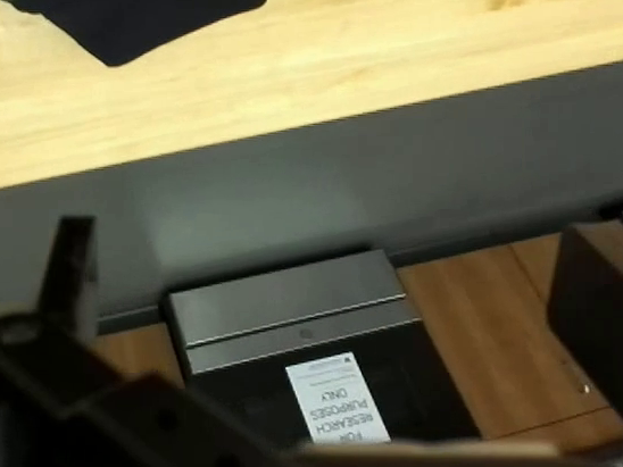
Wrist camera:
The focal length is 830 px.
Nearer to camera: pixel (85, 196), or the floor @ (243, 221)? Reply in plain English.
Pixel (85, 196), I think.

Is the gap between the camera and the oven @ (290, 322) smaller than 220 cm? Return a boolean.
False

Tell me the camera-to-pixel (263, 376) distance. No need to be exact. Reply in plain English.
Looks like 265 cm.

